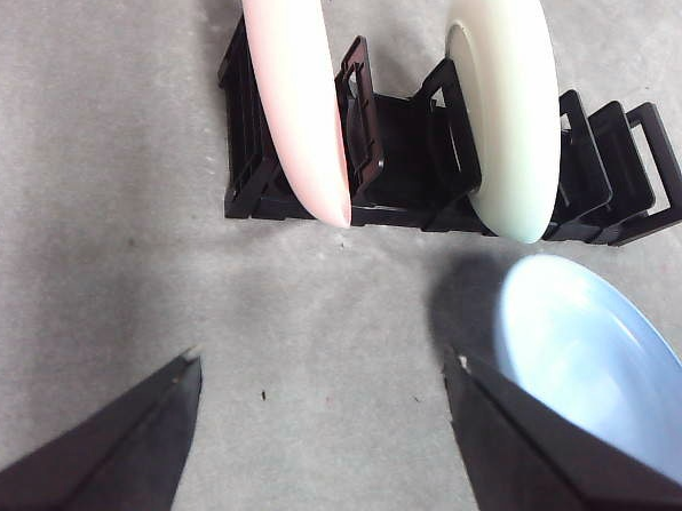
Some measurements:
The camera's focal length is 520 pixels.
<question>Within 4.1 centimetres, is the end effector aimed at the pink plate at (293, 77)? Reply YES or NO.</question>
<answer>NO.</answer>
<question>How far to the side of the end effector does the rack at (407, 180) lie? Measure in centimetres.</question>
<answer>6.6 right</answer>
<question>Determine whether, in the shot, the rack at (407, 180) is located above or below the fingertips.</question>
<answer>Above.</answer>
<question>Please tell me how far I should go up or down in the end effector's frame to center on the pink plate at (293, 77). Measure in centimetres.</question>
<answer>5.6 up</answer>
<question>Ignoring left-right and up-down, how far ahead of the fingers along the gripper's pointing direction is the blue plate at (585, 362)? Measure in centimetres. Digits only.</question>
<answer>22.1</answer>
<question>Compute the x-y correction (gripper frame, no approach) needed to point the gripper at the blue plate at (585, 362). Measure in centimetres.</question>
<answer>18.9 right / 14.9 down</answer>
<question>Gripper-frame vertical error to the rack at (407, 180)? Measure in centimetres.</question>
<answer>3.2 down</answer>
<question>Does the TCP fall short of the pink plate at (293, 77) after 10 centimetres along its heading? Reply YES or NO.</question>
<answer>YES.</answer>
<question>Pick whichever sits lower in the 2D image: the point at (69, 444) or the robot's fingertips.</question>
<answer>The point at (69, 444).</answer>
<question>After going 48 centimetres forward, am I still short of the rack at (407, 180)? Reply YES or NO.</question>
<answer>NO.</answer>
